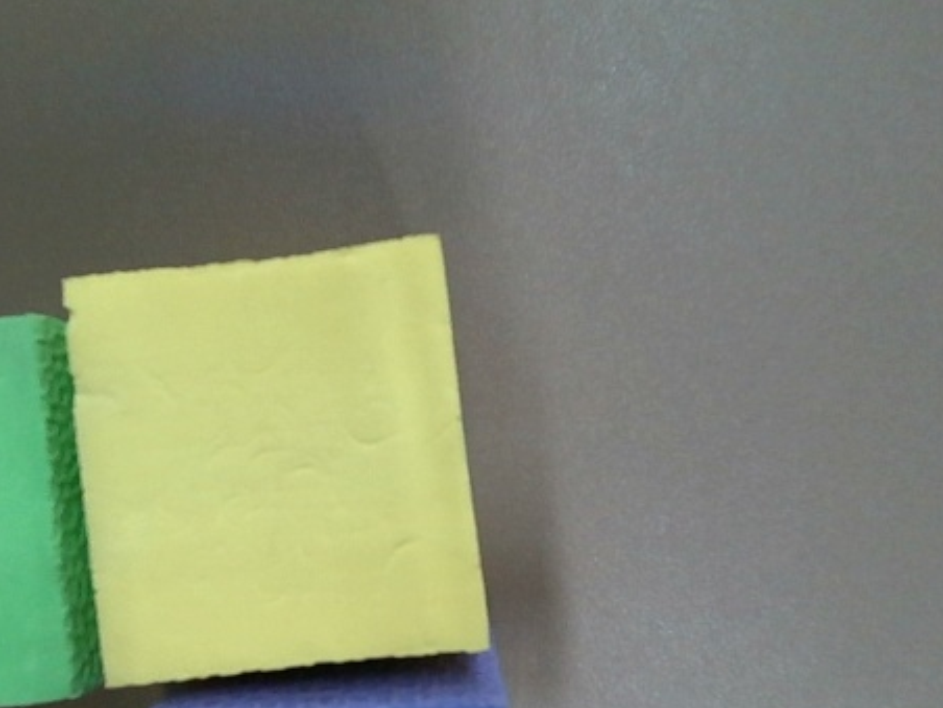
the yellow block real width: 5.8 cm
